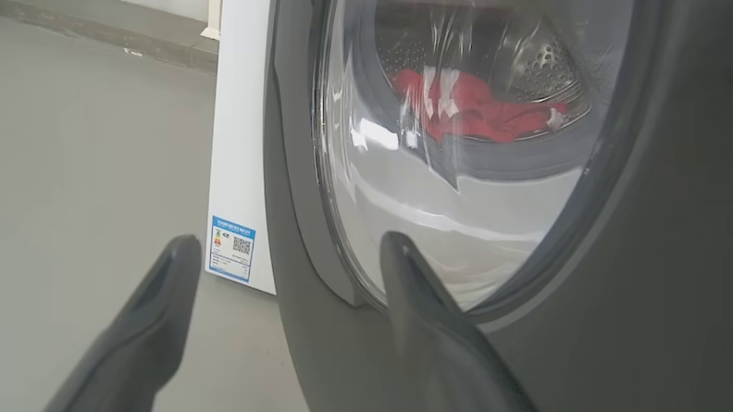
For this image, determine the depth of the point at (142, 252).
Approximately 708 millimetres
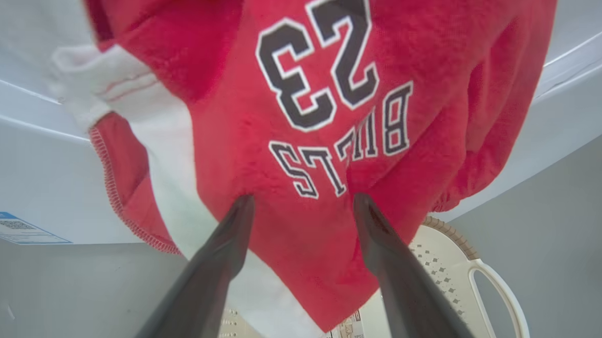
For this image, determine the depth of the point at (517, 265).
Approximately 448 millimetres
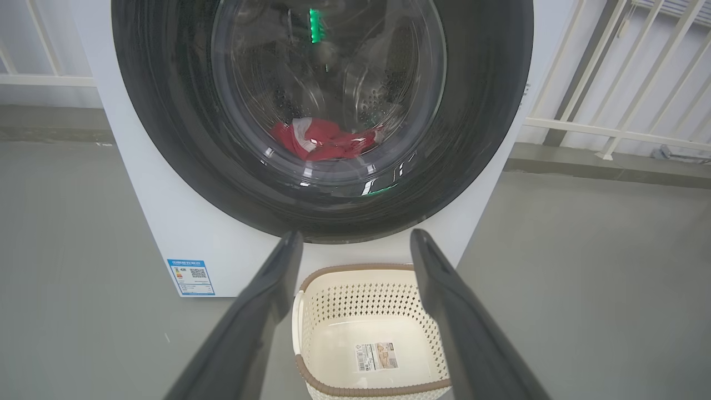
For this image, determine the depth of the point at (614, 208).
Approximately 1056 millimetres
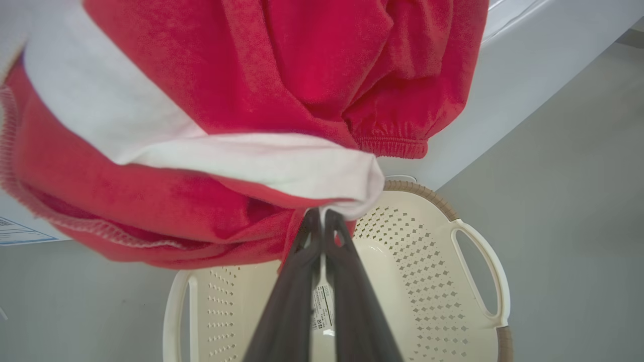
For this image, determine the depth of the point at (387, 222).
Approximately 318 millimetres
